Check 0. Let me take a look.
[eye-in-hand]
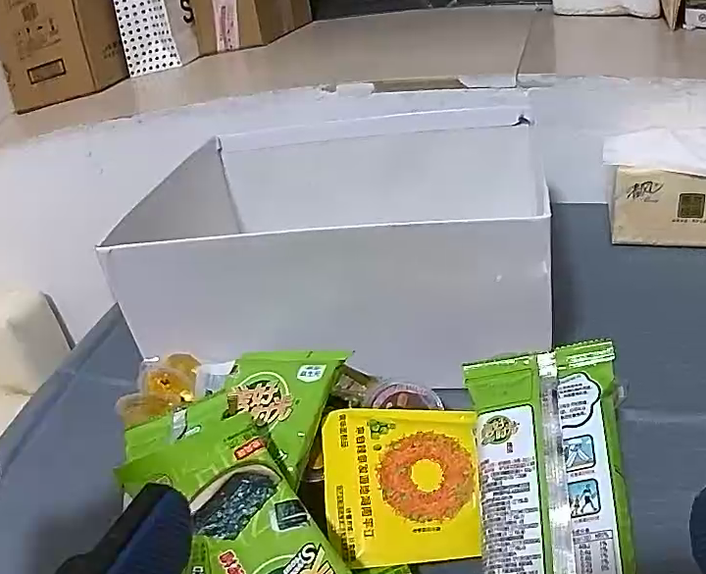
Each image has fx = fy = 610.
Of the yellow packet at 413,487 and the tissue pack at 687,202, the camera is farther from the tissue pack.
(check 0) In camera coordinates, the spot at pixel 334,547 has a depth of 26.9 centimetres.
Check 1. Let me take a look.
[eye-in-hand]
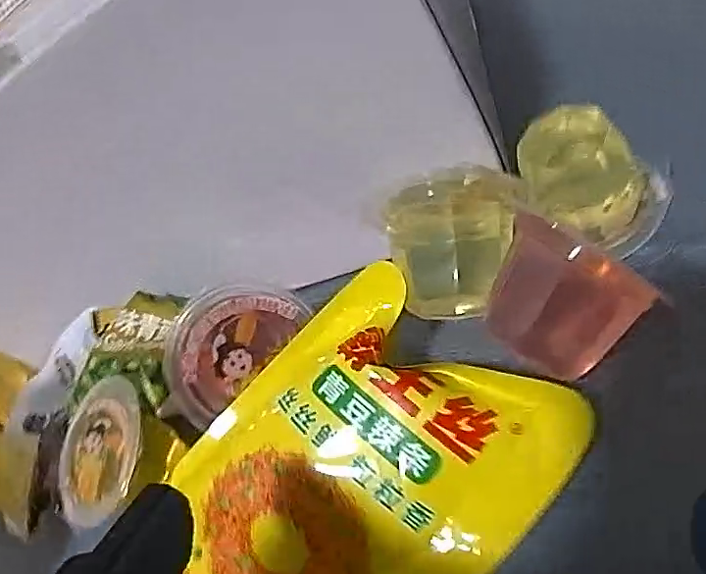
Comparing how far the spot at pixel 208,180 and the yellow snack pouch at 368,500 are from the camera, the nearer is the yellow snack pouch at 368,500.
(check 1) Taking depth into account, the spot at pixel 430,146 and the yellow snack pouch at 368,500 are 9.5 centimetres apart.
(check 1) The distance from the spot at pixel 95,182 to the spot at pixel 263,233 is 5.7 centimetres.
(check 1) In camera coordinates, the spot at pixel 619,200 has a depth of 15.7 centimetres.
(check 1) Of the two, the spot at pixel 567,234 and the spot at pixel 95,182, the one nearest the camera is the spot at pixel 567,234.
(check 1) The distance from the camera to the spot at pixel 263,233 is 19.1 centimetres.
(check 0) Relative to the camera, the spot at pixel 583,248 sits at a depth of 49.2 centimetres.
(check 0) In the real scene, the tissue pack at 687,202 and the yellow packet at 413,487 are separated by 33.4 centimetres, point to point.
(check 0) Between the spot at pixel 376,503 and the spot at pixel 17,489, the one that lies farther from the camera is the spot at pixel 17,489.
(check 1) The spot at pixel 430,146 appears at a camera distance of 16.3 centimetres.
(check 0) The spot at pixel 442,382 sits 38.1 centimetres from the camera.
